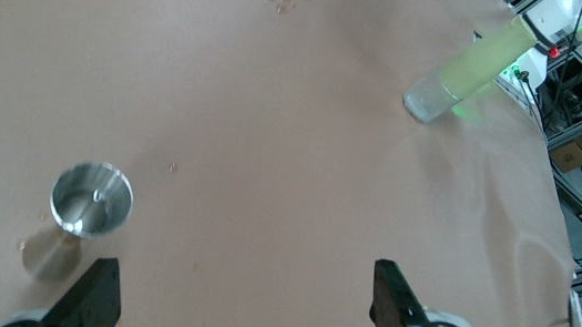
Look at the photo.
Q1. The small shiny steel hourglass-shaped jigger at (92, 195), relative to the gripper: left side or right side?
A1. left

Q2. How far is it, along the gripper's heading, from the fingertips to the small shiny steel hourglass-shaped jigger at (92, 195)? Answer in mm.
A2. approximately 112 millimetres

